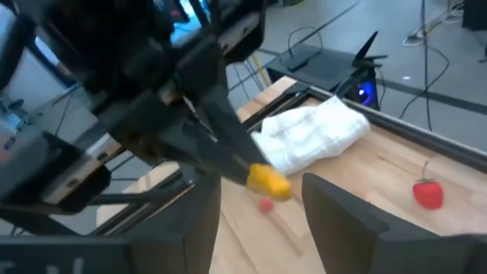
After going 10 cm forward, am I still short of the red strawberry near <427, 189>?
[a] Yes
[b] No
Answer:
[a]
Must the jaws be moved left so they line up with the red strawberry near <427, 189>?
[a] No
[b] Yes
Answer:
[a]
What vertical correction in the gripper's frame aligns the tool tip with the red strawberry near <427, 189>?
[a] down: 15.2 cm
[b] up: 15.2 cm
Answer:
[a]
